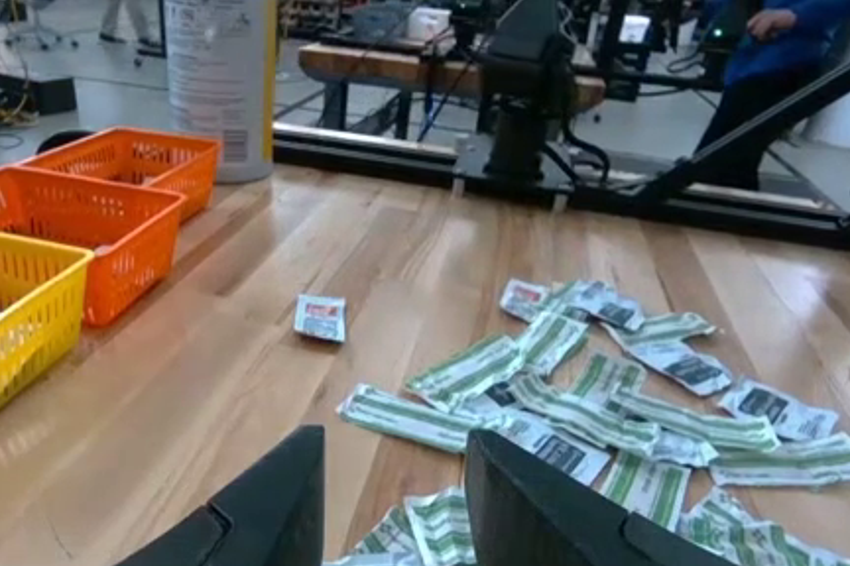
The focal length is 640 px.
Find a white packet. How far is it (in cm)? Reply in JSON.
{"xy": [319, 311], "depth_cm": 44.0}
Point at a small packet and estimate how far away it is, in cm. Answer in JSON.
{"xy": [673, 358], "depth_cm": 42.0}
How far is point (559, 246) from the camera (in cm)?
58.5
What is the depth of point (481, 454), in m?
0.10
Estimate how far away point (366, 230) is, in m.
0.58
